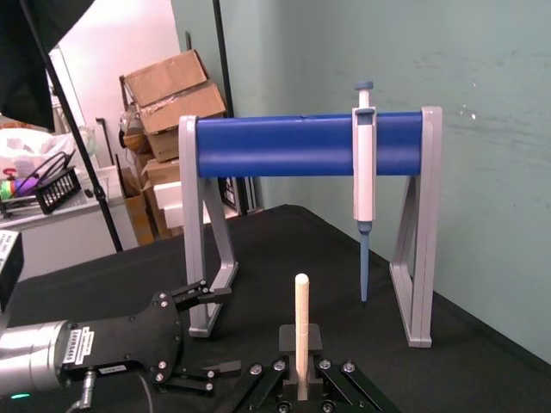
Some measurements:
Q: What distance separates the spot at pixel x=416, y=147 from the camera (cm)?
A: 37
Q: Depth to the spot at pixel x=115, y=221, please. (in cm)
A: 114
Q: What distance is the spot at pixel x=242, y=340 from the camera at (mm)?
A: 446
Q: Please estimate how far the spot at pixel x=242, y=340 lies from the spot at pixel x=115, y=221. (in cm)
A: 87
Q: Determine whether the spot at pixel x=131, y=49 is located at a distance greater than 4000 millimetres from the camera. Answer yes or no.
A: no
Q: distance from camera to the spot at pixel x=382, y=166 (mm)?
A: 378
